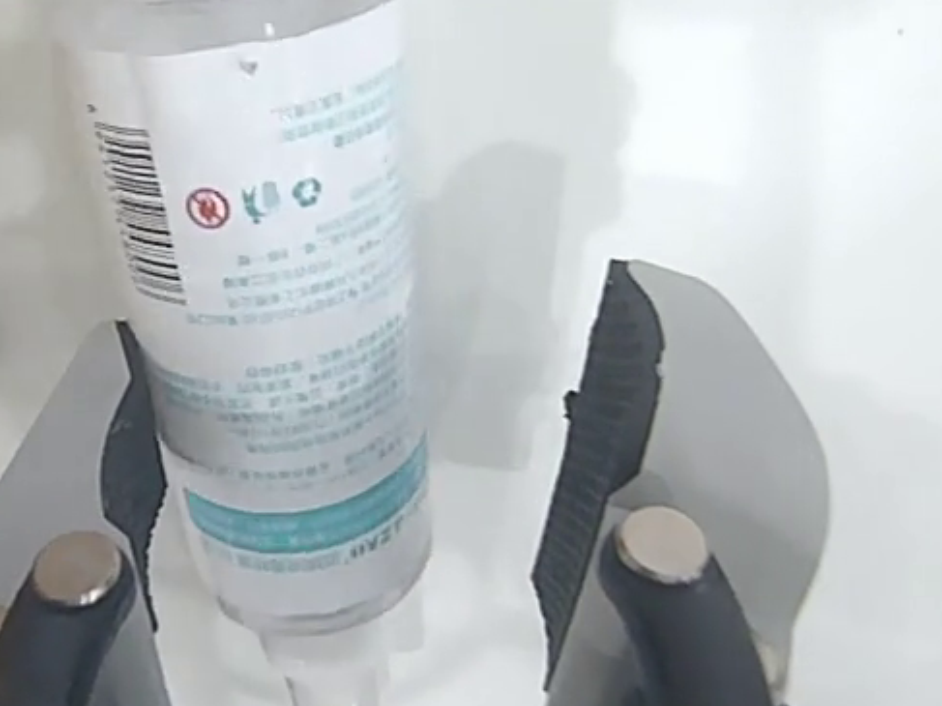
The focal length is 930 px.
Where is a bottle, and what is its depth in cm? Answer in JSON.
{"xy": [236, 57], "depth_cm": 9.0}
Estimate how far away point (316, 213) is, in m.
0.101
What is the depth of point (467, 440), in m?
0.164
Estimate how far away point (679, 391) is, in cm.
9.9
